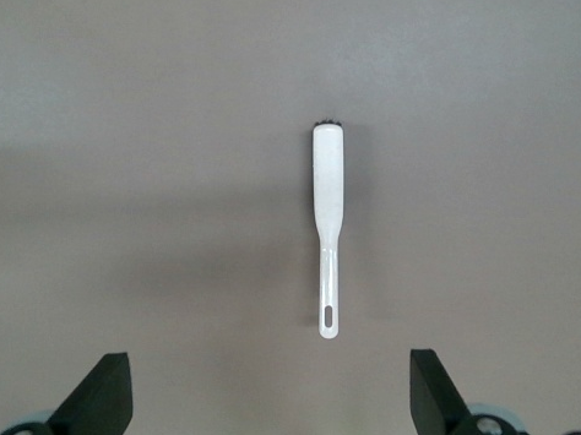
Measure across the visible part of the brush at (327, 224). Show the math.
True size ≈ 28.9 cm
Edges: (327, 123), (327, 338)
Size in the image = 338 − 123 = 215 px
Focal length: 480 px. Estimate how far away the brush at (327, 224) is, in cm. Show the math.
Distance from the camera = focal length × true size ÷ size in the image = 480 × 28.9 ÷ 215 = 64.5 cm
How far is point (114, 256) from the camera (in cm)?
70.0
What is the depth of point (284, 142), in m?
0.657
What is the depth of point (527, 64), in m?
0.619
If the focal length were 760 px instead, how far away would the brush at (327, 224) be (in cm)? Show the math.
Distance from the camera = focal length × true size ÷ size in the image = 760 × 28.9 ÷ 215 = 102.2 cm
